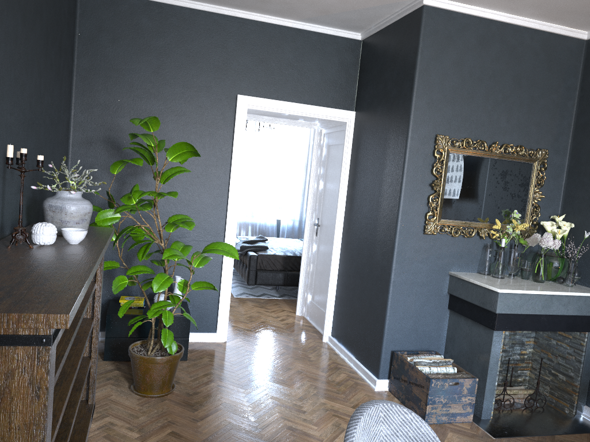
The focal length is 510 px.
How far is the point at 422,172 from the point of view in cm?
392

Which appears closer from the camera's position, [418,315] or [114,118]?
[418,315]

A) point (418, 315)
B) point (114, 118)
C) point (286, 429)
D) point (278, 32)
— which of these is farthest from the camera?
point (278, 32)

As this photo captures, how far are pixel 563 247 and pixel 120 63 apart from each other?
12.9 feet

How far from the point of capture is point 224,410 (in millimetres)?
3413

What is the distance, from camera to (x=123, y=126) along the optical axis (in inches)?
171

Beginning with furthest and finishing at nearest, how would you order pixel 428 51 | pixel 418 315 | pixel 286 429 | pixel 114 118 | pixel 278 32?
pixel 278 32 → pixel 114 118 → pixel 418 315 → pixel 428 51 → pixel 286 429

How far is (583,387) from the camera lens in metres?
3.90

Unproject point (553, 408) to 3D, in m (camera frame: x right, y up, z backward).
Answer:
(2.02, -1.40, -3.99)

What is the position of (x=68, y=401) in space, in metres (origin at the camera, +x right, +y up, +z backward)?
(-1.13, -0.86, -2.54)

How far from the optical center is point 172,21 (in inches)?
171

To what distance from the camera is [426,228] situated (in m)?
3.95

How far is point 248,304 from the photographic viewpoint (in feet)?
20.6

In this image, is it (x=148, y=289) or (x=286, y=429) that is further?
(x=148, y=289)

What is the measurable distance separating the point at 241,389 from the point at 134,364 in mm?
799

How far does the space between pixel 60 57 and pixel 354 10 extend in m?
2.29

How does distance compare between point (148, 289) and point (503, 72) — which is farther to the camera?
point (148, 289)

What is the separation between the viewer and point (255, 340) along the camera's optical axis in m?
4.91

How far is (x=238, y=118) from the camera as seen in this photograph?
4573 mm

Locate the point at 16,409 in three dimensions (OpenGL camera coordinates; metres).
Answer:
(-0.74, -0.48, -1.37)

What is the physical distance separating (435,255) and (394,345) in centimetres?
78

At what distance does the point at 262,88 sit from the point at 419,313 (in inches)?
94.7

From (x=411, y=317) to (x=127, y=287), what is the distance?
2.46 meters
